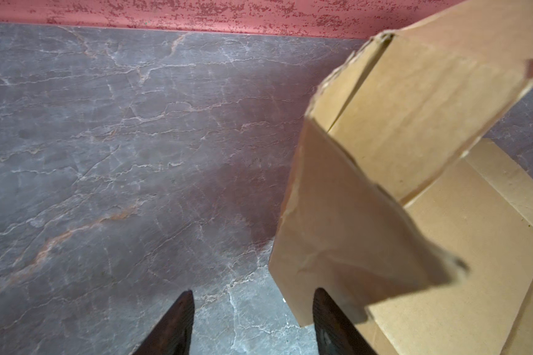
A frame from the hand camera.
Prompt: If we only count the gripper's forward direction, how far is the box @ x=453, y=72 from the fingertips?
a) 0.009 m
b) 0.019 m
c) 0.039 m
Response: b

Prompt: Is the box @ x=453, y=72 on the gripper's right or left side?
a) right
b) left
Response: a

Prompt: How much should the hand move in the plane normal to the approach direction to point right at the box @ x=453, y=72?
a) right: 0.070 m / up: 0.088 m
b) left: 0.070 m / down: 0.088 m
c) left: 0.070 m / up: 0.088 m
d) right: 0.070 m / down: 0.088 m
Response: a

